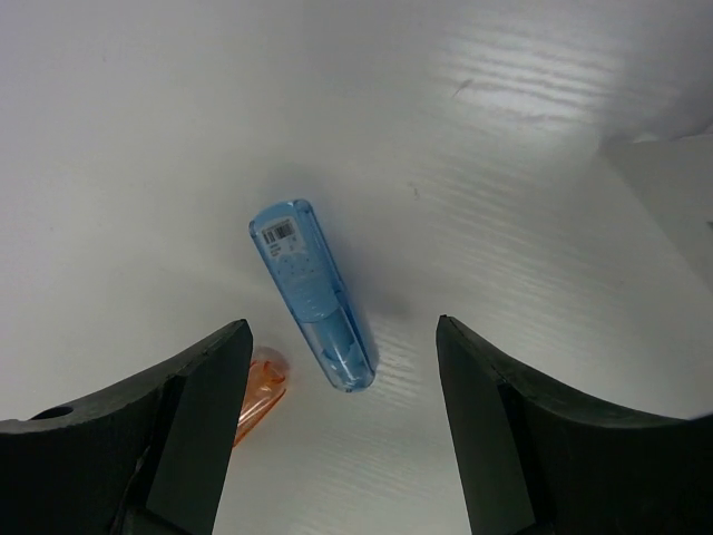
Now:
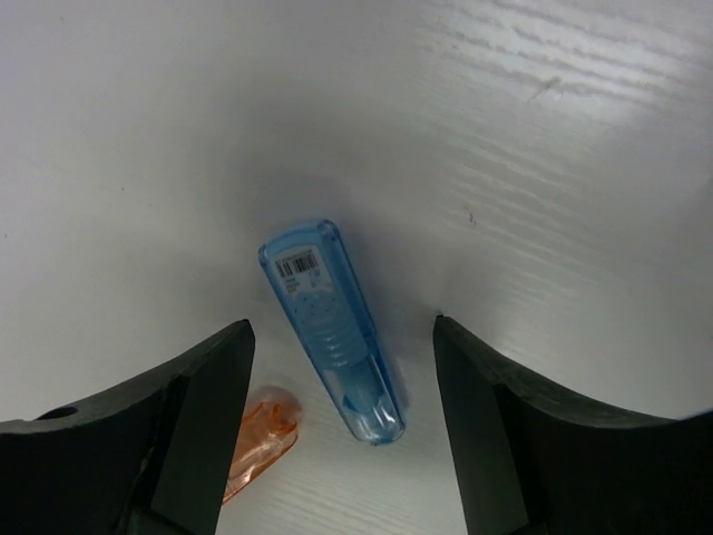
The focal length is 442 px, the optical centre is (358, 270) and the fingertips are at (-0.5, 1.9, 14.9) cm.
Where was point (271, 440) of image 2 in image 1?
[263, 391]
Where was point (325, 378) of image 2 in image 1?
[305, 331]
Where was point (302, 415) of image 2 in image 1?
[290, 372]
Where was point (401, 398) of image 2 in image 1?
[370, 347]
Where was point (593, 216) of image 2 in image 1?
[509, 185]
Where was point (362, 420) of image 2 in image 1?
[338, 369]
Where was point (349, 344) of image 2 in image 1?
[322, 298]
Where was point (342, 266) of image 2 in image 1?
[314, 233]
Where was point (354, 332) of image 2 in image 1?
[326, 288]
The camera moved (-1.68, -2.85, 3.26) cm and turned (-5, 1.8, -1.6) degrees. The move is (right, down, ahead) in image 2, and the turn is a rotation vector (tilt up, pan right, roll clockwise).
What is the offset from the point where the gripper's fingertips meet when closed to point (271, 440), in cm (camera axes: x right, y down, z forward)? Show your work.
Same point in image 1: (263, 391)
Lens distortion: small
With the camera's turn undone = (263, 391) rotated by (5, -1.8, 1.6) degrees = (248, 348)
Disparity in y = 348 − 440 = -92 px
Pixels from centre = 348 − 270 = 78 px
Depth = (focal length × move down − pixels from centre × move ahead) ÷ disparity = (442 × (-2.85) − 78 × 3.26) ÷ (-92) = (-1259.7 − 254.28) ÷ (-92) = -1513.98 ÷ (-92) = 16.5 cm
Right of the camera = (x − centre x) × depth ÷ focal length = (271 − 358) × 16.5 ÷ 442 = -3.2 cm
Down from the camera = (y − centre y) × depth ÷ focal length = (440 − 270) × 16.5 ÷ 442 = 6.3 cm
From the fingertips = (right, down, depth) − fingertips = (-3.2, 6.3, 16.5) − (-0.5, 1.9, 14.9) = (-2.7, 4.4, 1.6) cm
Would closing now pinch that exact spot? no
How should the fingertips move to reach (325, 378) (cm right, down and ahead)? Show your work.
Same point in image 1: (305, 331)
Lens distortion: small
With the camera's turn undone = (305, 331) rotated by (5, -1.8, 1.6) degrees = (290, 291)
Disparity in y = 291 − 378 = -87 px
Pixels from centre = 291 − 270 = 21 px
Depth = (focal length × move down − pixels from centre × move ahead) ÷ disparity = (442 × (-2.85) − 21 × 3.26) ÷ (-87) = (-1259.7 − 68.46) ÷ (-87) = -1328.16 ÷ (-87) = 15.3 cm
Right of the camera = (x − centre x) × depth ÷ focal length = (325 − 358) × 15.3 ÷ 442 = -1.1 cm
Down from the camera = (y − centre y) × depth ÷ focal length = (378 − 270) × 15.3 ÷ 442 = 3.7 cm
From the fingertips = (right, down, depth) − fingertips = (-1.1, 3.7, 15.3) − (-0.5, 1.9, 14.9) = (-0.6, 1.8, 0.4) cm
Would closing now pinch that exact spot? maybe
